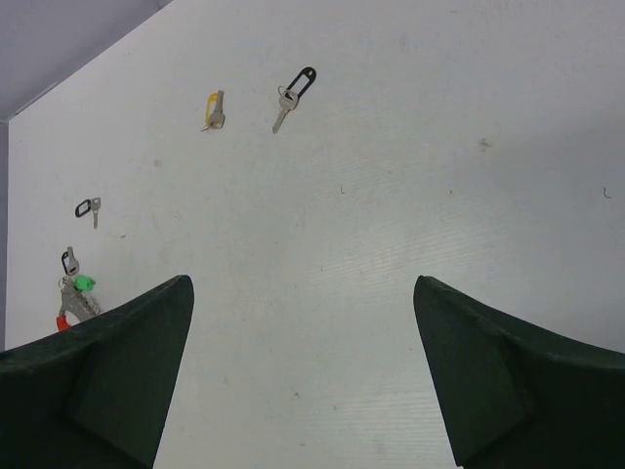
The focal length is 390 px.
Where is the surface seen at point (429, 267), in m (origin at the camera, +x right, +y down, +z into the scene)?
(0.110, 0.032, 0.356)

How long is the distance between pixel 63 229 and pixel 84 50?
32.5 cm

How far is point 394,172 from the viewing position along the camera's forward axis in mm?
384

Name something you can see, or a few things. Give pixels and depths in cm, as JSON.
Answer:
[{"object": "dark-tagged key", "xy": [297, 90], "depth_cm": 45.6}, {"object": "yellow-tagged key", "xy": [212, 109], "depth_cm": 52.6}]

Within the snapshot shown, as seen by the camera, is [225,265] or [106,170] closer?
[225,265]

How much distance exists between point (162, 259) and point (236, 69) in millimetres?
281

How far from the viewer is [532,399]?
0.071m

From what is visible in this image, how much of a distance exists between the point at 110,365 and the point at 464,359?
0.087 m

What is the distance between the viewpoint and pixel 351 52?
1.399ft

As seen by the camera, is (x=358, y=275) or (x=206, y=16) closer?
(x=358, y=275)

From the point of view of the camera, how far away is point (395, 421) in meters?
0.356

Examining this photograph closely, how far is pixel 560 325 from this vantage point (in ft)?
0.980

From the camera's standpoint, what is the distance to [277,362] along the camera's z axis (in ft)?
1.406

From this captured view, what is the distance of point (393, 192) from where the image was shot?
15.05 inches

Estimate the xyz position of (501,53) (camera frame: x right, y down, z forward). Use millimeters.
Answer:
(173, -163, 345)

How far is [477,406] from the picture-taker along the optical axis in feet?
0.307

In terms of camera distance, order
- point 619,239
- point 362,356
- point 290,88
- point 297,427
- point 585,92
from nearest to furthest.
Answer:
point 619,239, point 585,92, point 362,356, point 297,427, point 290,88

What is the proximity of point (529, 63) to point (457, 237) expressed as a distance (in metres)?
0.164
